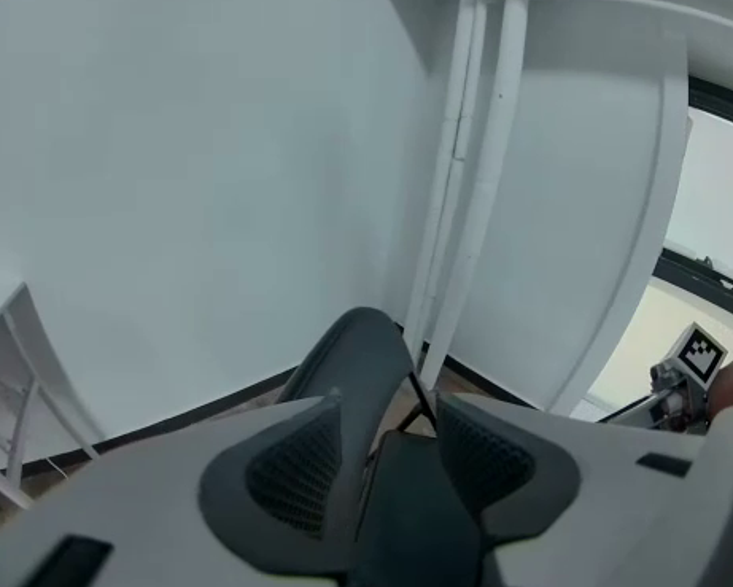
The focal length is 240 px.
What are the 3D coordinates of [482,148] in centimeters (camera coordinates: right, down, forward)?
(39.9, -51.0, 69.9)

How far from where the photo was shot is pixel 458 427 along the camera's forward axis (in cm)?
7.8

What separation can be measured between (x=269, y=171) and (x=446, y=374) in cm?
131.4

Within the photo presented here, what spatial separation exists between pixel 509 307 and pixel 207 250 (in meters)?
1.219

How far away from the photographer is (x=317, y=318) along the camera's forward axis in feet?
3.828

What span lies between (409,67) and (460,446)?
4.540ft

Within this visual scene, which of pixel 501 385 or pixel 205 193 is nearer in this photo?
pixel 205 193

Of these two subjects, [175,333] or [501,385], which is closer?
[175,333]

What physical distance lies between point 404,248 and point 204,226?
36.67 inches

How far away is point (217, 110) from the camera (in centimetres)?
55.9

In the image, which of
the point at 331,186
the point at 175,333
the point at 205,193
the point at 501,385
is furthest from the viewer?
the point at 501,385

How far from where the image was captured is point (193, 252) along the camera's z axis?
699 mm

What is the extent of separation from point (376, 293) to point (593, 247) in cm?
108.2

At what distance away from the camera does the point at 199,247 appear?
0.707 meters

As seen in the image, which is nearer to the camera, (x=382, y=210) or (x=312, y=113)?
(x=312, y=113)

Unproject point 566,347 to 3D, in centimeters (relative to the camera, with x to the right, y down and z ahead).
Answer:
(84.7, 24.4, 81.4)

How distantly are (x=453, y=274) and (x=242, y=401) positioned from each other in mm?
1110

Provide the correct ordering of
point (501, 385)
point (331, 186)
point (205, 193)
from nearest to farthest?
point (205, 193) → point (331, 186) → point (501, 385)

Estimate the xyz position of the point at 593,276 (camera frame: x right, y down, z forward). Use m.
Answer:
(0.861, -0.058, 0.682)

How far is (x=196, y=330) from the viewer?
79.7cm

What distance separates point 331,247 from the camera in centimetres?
105.4

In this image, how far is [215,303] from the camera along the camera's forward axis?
814mm

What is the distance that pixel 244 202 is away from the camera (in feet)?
2.439
